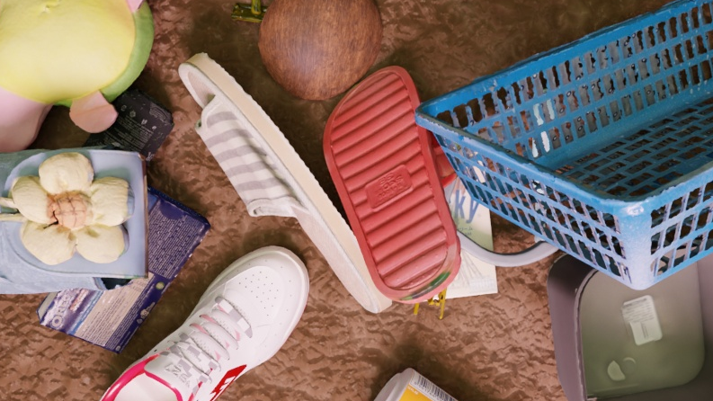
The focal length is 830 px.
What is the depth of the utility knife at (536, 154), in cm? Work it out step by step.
Edge pixels: (546, 100), (539, 241)
Real span parallel to the image plane ≈ 13.3 cm
Apparent span = √((546 - 539)² + (241 - 100)²) = 141 px
Depth = focal length · real span / apparent span = 830 · 13.3 / 141 = 78.3 cm
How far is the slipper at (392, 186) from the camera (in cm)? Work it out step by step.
Edge pixels: (357, 84), (436, 295)
Real span parallel to the image plane ≈ 19.0 cm
Apparent span = √((436 - 357)² + (295 - 84)²) = 225 px
Depth = focal length · real span / apparent span = 830 · 19.0 / 225 = 70.1 cm
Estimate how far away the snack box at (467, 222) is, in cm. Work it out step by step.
Edge pixels: (432, 136), (448, 298)
Real span parallel to the image plane ≈ 15.2 cm
Apparent span = √((448 - 432)² + (298 - 136)²) = 163 px
Depth = focal length · real span / apparent span = 830 · 15.2 / 163 = 77.4 cm
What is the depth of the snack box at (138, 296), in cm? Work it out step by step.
Edge pixels: (176, 200), (75, 337)
Real span parallel to the image plane ≈ 15.2 cm
Apparent span = √((176 - 75)² + (337 - 200)²) = 170 px
Depth = focal length · real span / apparent span = 830 · 15.2 / 170 = 74.2 cm
